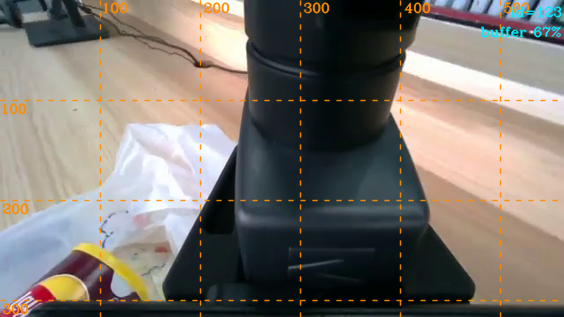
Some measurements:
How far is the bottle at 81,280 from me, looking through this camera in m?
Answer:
It's about 0.204 m away.
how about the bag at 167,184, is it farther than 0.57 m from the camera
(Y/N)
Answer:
N
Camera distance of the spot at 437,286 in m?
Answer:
0.069 m from the camera.
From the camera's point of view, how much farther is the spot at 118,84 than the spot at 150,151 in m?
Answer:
Depth difference is 0.308 m.
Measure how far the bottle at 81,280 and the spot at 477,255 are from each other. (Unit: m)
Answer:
Around 0.363 m.
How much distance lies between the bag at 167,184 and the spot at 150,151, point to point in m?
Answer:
About 0.037 m.
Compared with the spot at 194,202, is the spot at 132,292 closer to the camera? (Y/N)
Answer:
Y
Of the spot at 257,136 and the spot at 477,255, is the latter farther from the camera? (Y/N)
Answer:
Y
